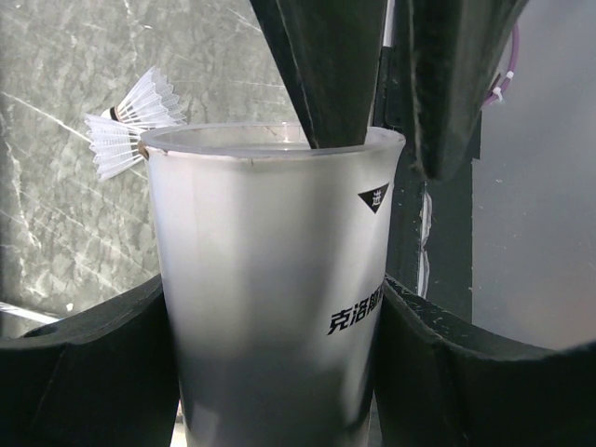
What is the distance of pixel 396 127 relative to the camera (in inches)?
15.73

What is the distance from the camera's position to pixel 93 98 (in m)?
0.397

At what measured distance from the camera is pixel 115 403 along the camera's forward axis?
77 millimetres

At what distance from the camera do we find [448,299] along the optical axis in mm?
353

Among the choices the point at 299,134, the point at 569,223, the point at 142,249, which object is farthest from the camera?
the point at 569,223

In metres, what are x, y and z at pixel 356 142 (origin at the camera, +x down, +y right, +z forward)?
(-0.018, 0.013, 0.080)

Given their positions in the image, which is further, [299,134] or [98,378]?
[299,134]

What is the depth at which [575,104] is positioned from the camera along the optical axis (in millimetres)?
436

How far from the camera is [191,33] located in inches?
17.05

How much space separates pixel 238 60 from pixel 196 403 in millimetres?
410

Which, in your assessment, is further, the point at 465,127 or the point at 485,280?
the point at 485,280

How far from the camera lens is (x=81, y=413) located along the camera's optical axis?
0.067m

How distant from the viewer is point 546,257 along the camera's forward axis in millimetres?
374

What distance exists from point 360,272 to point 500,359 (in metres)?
0.039

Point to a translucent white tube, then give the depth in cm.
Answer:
(270, 279), 7.5 cm

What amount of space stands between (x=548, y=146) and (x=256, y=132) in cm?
42.3

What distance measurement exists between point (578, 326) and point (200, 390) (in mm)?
404

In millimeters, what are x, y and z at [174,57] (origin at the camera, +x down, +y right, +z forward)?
(-196, -142, 421)
